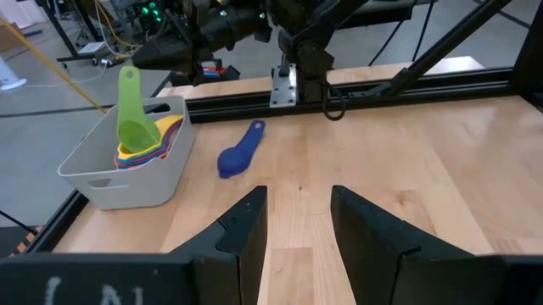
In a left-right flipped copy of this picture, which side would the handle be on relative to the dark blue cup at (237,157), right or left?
right

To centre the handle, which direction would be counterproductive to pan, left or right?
right

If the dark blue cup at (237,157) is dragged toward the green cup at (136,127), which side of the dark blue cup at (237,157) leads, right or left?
left

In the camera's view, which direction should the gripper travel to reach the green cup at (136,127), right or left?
left

